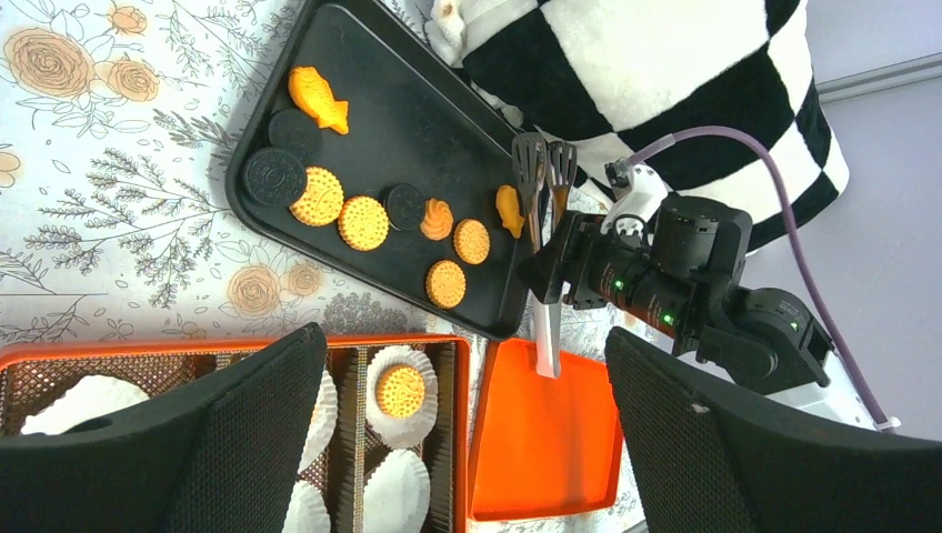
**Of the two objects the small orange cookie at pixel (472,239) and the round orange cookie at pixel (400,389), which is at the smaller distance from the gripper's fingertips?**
The round orange cookie

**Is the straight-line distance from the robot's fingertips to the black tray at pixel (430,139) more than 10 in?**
Yes

